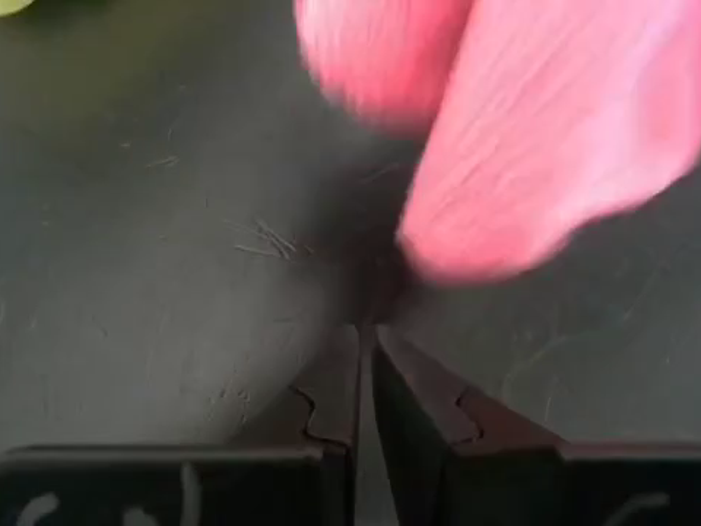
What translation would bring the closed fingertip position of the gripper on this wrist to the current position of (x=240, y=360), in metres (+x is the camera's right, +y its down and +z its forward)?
(-0.044, 0.015, 0.060)

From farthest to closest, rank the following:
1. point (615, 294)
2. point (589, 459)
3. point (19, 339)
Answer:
point (615, 294) > point (19, 339) > point (589, 459)

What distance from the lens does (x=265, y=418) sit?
64 millimetres

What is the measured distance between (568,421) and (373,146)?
13.5cm

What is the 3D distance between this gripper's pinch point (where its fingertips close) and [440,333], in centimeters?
8.2

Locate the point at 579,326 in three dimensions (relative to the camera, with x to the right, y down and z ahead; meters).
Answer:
(0.093, 0.026, 0.198)

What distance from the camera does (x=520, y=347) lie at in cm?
19.1

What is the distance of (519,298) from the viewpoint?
197mm

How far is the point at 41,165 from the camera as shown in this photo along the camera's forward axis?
0.176 m

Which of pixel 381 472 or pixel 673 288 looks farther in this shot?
pixel 673 288

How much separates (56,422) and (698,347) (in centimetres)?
25.3

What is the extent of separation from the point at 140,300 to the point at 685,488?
0.167 metres

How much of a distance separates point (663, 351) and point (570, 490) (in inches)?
7.93

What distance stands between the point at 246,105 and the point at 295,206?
0.051 m

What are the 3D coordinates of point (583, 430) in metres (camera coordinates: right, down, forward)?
(0.090, 0.065, 0.186)

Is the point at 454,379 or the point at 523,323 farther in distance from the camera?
the point at 523,323

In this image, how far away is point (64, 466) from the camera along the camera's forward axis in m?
0.034

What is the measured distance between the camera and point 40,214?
17.1cm

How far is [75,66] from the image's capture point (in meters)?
0.191

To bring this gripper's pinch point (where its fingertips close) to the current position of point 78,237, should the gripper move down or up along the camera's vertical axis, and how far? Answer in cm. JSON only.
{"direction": "up", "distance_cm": 3.0}

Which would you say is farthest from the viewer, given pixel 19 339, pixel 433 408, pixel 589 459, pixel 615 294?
pixel 615 294

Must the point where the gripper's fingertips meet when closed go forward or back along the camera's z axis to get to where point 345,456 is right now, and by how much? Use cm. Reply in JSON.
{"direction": "back", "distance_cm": 5.2}

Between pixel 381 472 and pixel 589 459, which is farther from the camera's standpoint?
pixel 381 472

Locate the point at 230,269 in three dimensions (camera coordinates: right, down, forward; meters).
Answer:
(-0.046, 0.003, 0.178)

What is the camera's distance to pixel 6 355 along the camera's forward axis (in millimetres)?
155

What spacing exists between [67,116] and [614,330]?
241 mm

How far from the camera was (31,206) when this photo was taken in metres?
0.171
